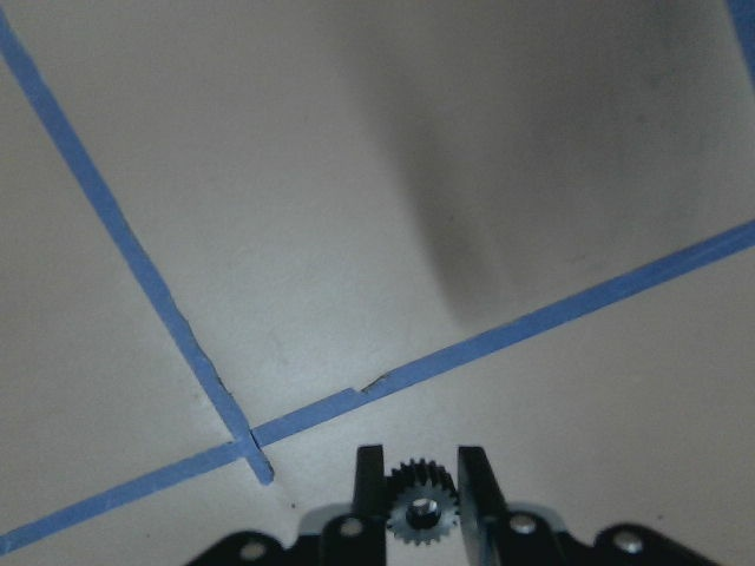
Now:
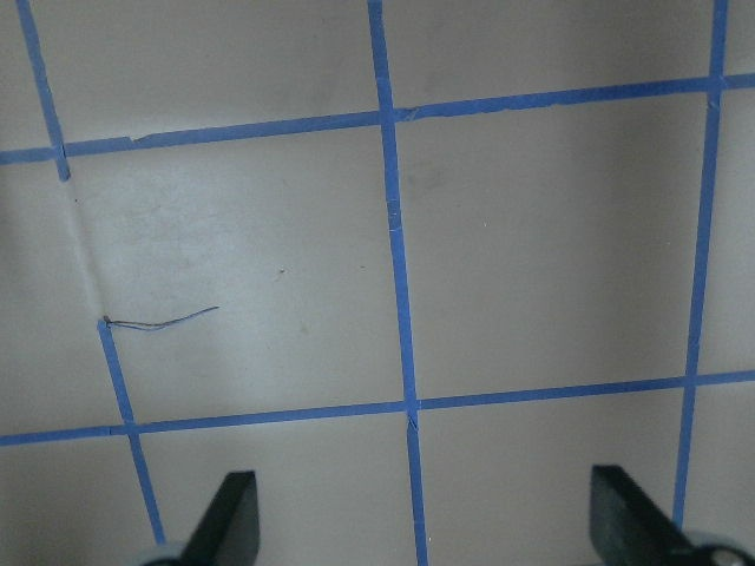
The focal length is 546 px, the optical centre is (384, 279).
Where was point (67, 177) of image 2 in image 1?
[271, 476]
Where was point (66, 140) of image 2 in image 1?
[255, 424]
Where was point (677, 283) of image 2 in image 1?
out of view
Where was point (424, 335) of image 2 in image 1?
out of view
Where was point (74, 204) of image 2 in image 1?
[292, 512]
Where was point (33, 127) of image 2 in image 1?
[198, 422]
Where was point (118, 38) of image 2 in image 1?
[295, 240]
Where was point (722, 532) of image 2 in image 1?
out of view
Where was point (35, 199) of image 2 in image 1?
[231, 521]
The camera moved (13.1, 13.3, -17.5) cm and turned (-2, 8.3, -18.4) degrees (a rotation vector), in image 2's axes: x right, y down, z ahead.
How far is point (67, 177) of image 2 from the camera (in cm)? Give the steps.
Same point in image 1: (271, 476)
Lens distortion: small
With the camera's turn undone = (271, 476) rotated by (2, -8.3, 18.4) degrees = (132, 404)
Shift in y = 404 - 177 = 227 px
Pixels from centre = 404 - 279 = 125 px
Depth = (focal length * move down - pixels from centre * move ahead) / shift = (546 * 13.3 - 125 * (-17.5)) / 227 = (7261.8 - (-2187.5)) / 227 = 9449.3 / 227 = 41.6 cm
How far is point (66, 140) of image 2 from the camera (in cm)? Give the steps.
Same point in image 1: (255, 424)
Lens distortion: small
With the camera's turn undone = (255, 424) rotated by (2, -8.3, 18.4) degrees = (132, 348)
Shift in y = 348 - 140 = 208 px
Pixels from centre = 348 - 279 = 69 px
Depth = (focal length * move down - pixels from centre * move ahead) / shift = (546 * 13.3 - 69 * (-17.5)) / 208 = (7261.8 - (-1207.5)) / 208 = 8469.3 / 208 = 40.7 cm
